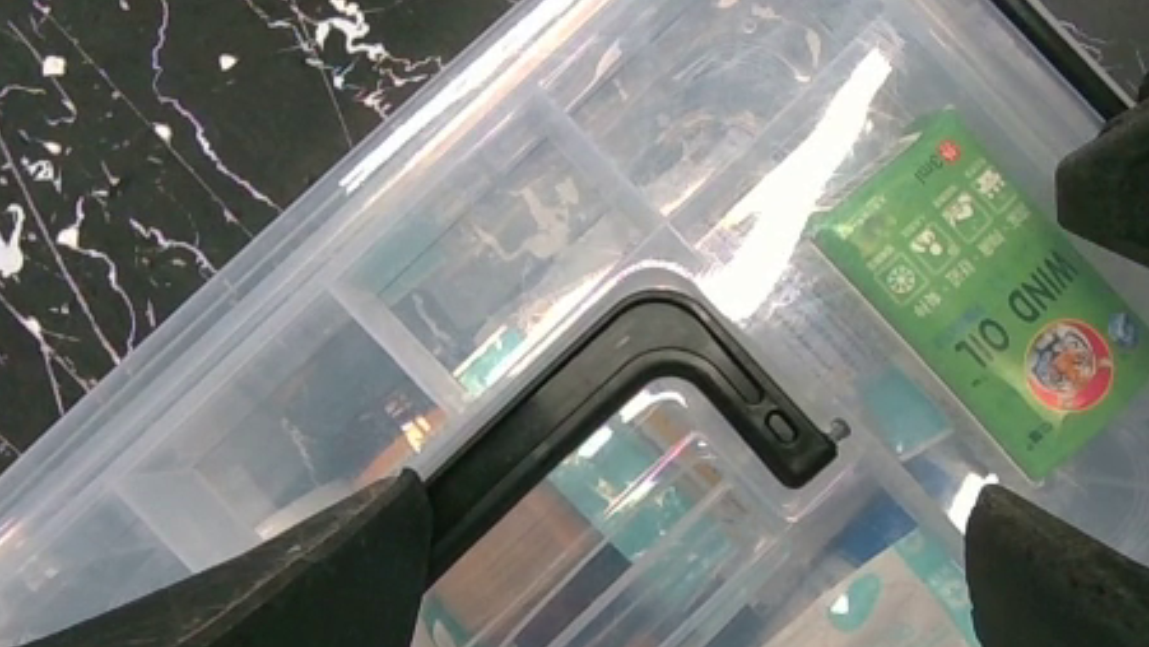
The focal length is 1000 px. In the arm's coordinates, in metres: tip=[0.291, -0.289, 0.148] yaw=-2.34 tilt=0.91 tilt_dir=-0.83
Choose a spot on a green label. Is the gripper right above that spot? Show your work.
Green label: at (938, 240)
Spot straight below the gripper: (688, 505)
Error right in the image ≈ 0.041 m
Error up in the image ≈ 0.042 m
Image right, in the arm's axes = (cos(yaw), sin(yaw)) = (cos(-2.34), sin(-2.34)) = (-0.696, -0.718)
Image up, in the arm's axes = (-sin(yaw), cos(yaw)) = (0.718, -0.696)
Move = error right · image right + error up · image up = 0.041 · (-0.696, -0.718) + 0.042 · (0.718, -0.696) = (0.002, -0.059) m
Goal = tip + move = (0.291, -0.289) + (0.002, -0.059) = (0.293, -0.348) m
Length of the move = √(0.002² + (-0.059)²) = 0.059 m
Lined up (within 0.02 m)? 0.059 ≥ 0.02, so no
